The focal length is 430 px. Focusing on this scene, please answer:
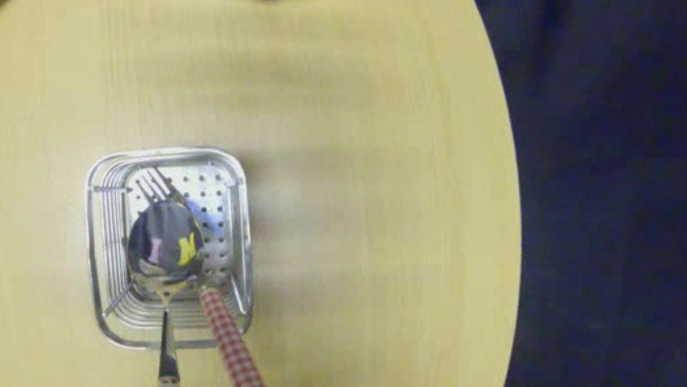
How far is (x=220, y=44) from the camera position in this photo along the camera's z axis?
0.299 metres

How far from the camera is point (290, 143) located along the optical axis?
0.313 metres

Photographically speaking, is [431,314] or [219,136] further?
[431,314]

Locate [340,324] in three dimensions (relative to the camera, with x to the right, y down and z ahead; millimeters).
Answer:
(3, 115, 323)

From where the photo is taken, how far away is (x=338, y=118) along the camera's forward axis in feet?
1.071

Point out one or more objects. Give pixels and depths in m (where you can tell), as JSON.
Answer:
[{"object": "wire cutlery holder", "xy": [224, 240]}, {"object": "wooden table", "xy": [360, 131], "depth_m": 0.332}, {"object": "fork", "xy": [238, 358]}]

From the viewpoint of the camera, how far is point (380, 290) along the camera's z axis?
33.5cm

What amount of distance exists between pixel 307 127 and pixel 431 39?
0.155 m

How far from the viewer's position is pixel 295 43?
31.8cm

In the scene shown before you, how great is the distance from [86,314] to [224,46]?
0.256 metres

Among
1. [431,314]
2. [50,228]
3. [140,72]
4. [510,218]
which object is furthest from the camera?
[510,218]

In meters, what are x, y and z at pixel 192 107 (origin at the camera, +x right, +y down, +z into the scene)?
(-0.105, -0.073, 0.292)

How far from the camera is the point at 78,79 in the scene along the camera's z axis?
0.263 meters

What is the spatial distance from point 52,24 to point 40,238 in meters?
0.196

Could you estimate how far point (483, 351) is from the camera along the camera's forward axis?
1.215 feet

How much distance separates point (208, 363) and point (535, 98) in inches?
23.07

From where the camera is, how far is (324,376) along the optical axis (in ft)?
1.044
